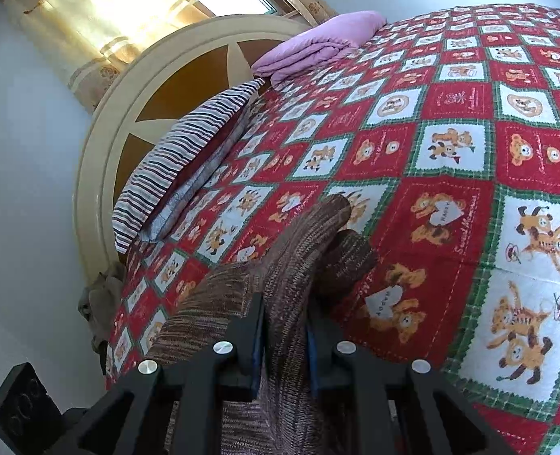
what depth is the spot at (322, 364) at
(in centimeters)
about 7.0 centimeters

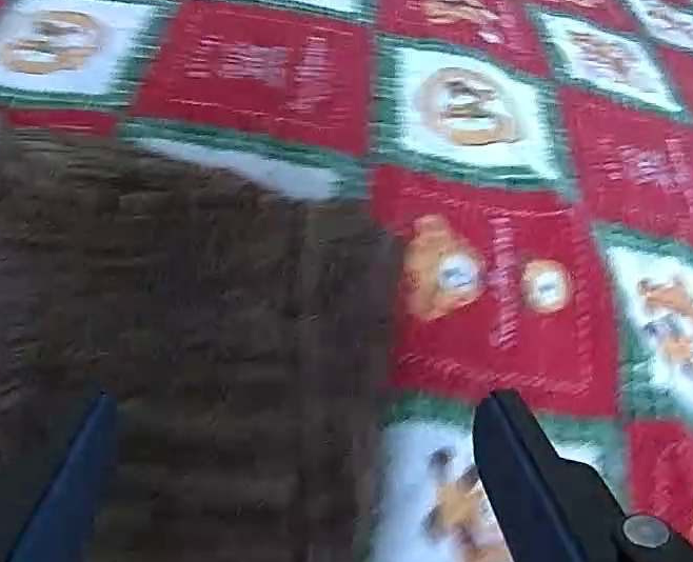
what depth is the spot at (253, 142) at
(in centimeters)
about 23.9 centimeters

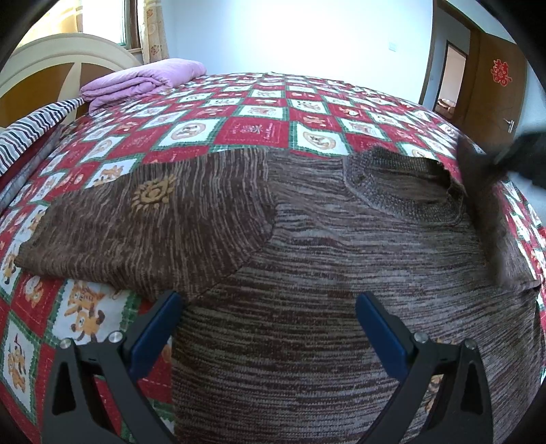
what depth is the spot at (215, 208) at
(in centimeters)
about 16.0 centimeters

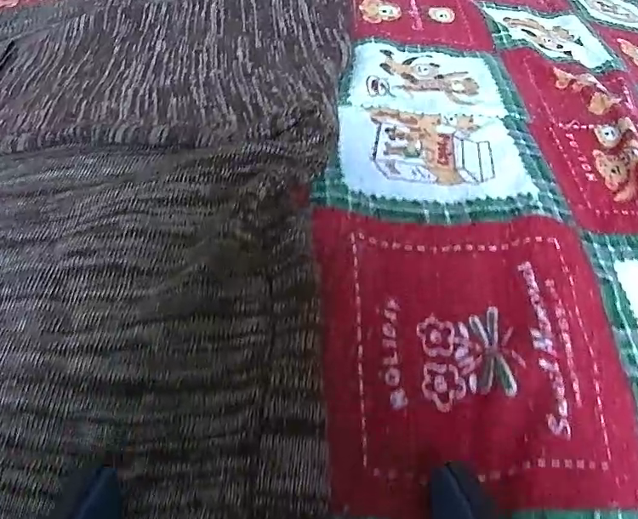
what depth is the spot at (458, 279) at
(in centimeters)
about 15.3 centimeters

